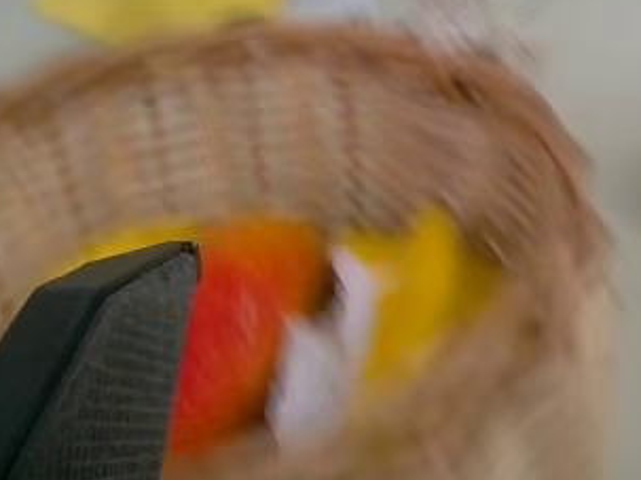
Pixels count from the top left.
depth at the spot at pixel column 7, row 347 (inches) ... 2.9
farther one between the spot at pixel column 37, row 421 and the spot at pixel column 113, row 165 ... spot at pixel column 113, row 165
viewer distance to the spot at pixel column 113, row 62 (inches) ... 10.6
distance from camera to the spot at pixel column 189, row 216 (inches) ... 11.9
